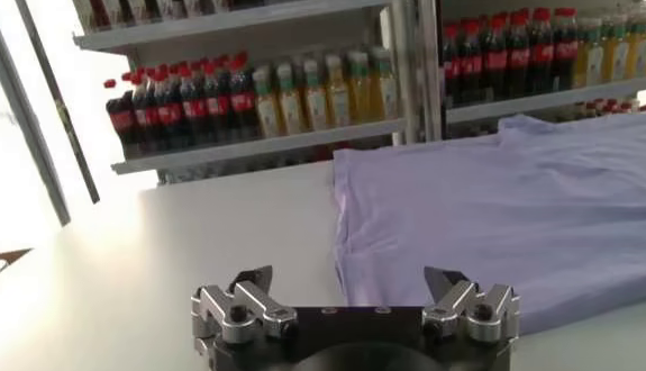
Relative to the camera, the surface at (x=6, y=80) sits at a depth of 1603 millimetres.
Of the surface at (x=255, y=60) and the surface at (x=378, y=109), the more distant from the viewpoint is the surface at (x=255, y=60).
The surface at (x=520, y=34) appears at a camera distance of 1055 millimetres.
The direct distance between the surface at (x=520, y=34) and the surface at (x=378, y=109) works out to 465 millimetres.
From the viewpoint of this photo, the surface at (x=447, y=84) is 1086 millimetres away.
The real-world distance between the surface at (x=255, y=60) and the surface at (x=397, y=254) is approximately 1186 millimetres.
